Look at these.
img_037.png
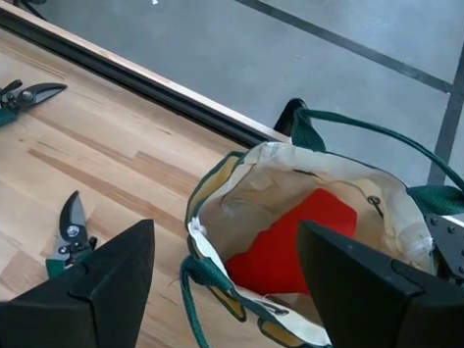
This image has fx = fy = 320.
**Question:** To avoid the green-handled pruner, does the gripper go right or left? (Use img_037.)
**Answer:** right

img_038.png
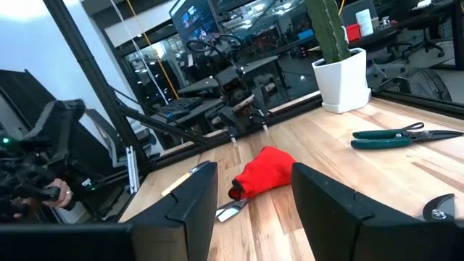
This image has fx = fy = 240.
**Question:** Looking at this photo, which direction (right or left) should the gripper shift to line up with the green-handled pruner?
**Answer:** right

